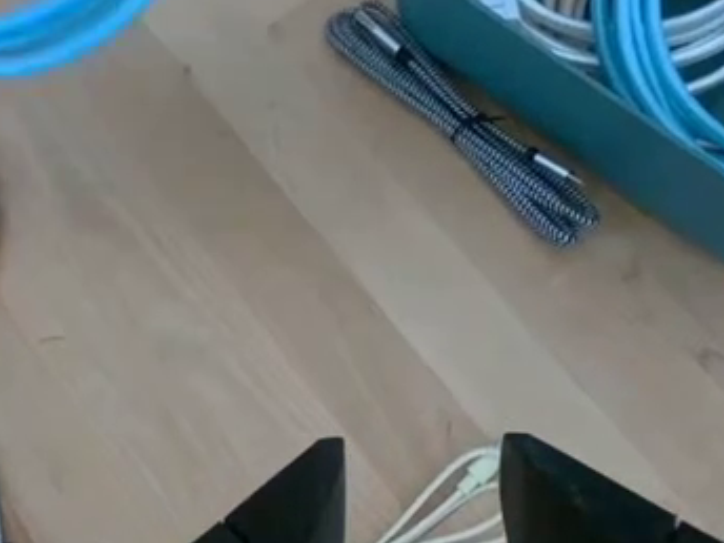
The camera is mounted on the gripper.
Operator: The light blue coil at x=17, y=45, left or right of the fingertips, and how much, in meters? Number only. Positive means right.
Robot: -0.137
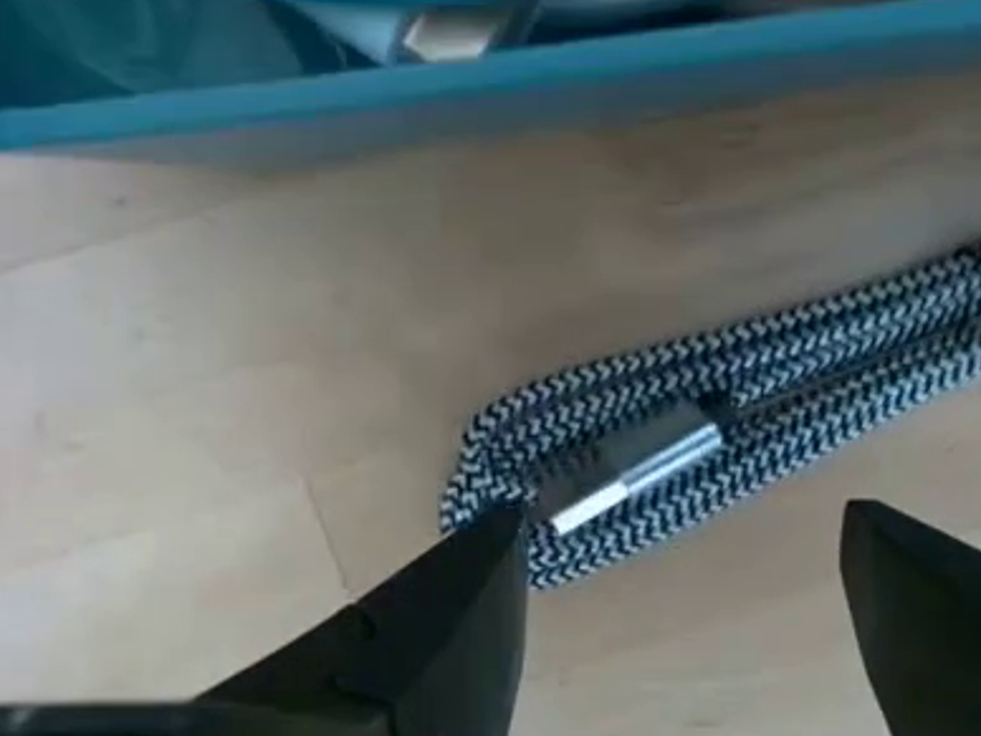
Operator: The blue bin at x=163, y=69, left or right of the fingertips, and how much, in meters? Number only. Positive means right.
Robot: -0.080
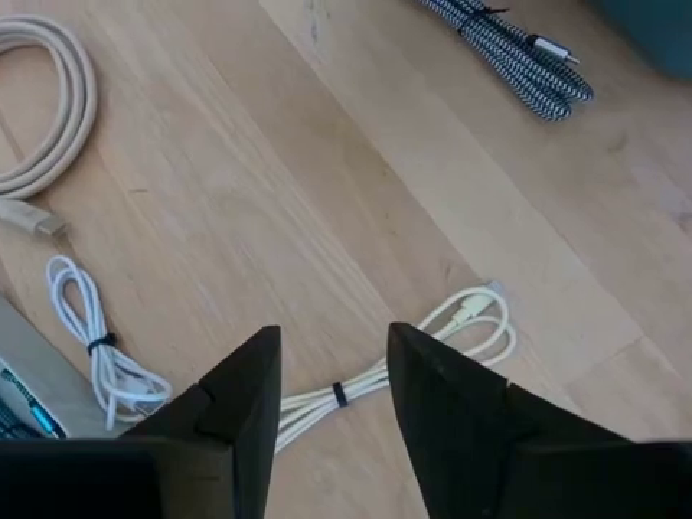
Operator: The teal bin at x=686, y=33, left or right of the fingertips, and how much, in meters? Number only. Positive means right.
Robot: 0.179
